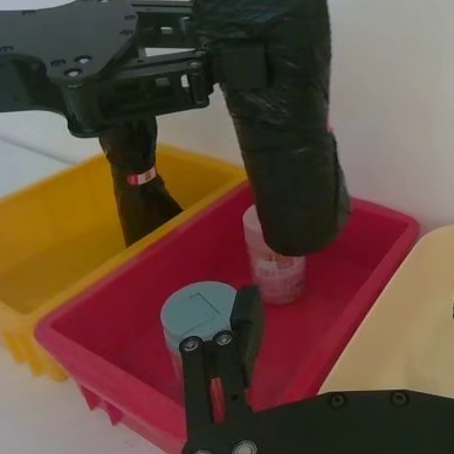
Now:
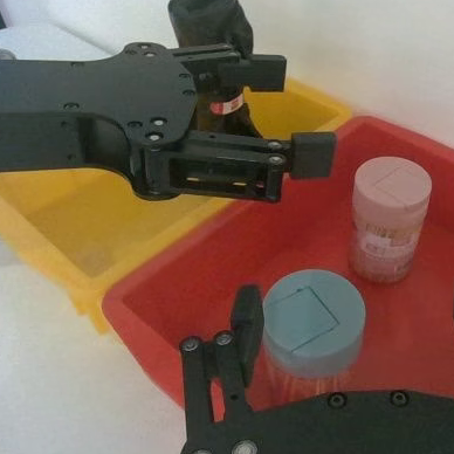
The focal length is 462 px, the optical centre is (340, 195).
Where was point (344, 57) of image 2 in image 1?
hidden
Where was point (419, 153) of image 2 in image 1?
hidden
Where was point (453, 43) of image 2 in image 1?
hidden
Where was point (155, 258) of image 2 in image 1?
[79, 294]
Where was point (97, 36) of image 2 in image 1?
[30, 142]
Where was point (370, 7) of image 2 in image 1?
hidden
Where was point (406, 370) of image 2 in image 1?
[299, 364]
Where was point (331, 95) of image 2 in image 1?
[231, 163]
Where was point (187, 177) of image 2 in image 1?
moved
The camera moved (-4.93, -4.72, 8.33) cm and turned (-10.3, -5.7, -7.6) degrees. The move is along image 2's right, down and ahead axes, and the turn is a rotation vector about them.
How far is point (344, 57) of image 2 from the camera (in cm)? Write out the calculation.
Match in image 1: hidden, so can't triangulate
Estimated depth ≈ 38.0 cm
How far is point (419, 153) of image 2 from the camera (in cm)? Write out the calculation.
Match in image 1: hidden, so can't triangulate
Estimated depth ≈ 35.4 cm
